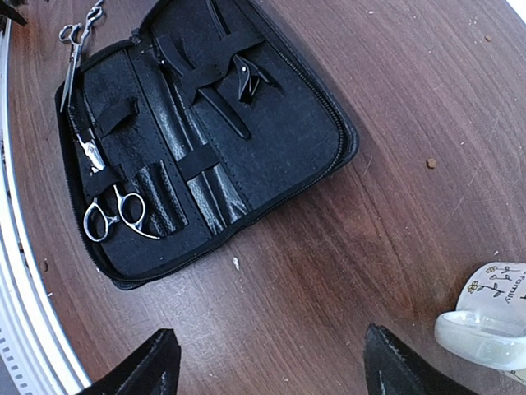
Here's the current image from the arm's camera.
Relative to the hand, does the flower-printed mug at pixel column 485, row 331 fall on the left or right? Return JSON.
Answer:
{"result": "right"}
I'm teleoperating. How do I nudge the gripper in its own frame to get to the scissors at pixel column 68, row 34 (centimeters)? Return JSON. Use signs: + is left and up and forward.
Answer:
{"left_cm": 24.2, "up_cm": 16.9, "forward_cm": 23.2}
After going 22 centimetres forward, am I still short of the zip case at pixel column 205, row 118? Return JSON.
Answer:
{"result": false}
What left-right and up-down translation of the end effector aligns it with the zip case at pixel column 205, row 118, leaving depth alone (centimeters)? Return JSON. Count left and up as positive.
Answer:
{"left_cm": 4.7, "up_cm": 6.0}
